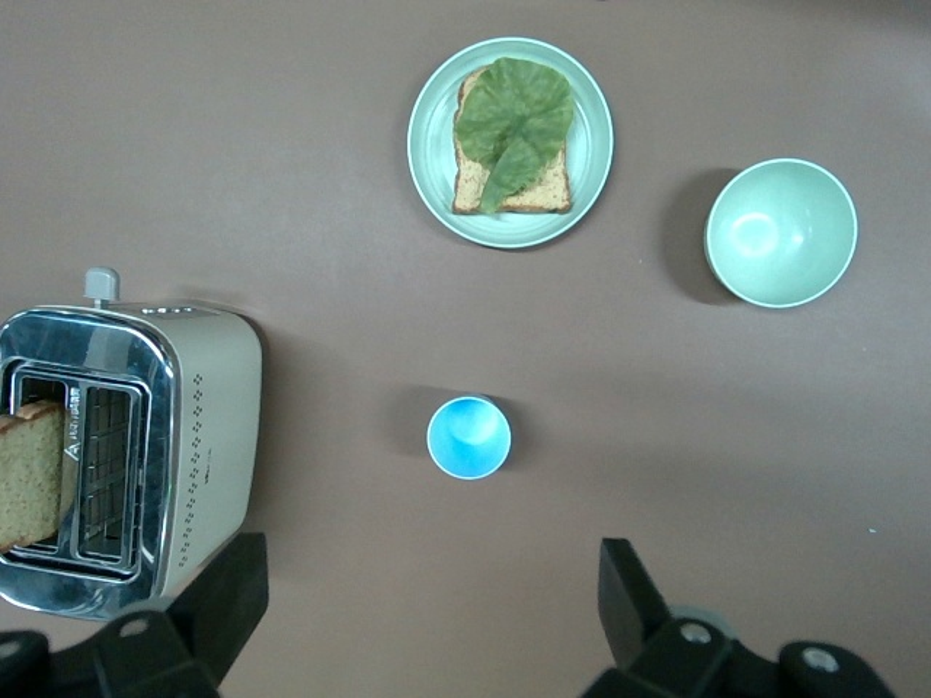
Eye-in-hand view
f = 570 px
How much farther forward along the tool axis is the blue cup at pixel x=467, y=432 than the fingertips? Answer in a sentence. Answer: In the gripper's forward direction, the gap from the tips to the blue cup at pixel x=467, y=432 measures 42.1 cm.
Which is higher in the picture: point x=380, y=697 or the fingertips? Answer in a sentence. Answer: In the picture, the fingertips appear higher than point x=380, y=697.
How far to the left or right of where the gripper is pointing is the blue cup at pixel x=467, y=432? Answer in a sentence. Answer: In the left-right direction, the blue cup at pixel x=467, y=432 is displaced from the claw by 0.7 cm to the right.
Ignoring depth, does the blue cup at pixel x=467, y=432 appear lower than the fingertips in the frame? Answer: No.
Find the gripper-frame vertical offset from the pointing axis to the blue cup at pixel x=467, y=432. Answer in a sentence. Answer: For the arm to point straight at the blue cup at pixel x=467, y=432, its up/down shift in the gripper's frame is 5.5 cm down.
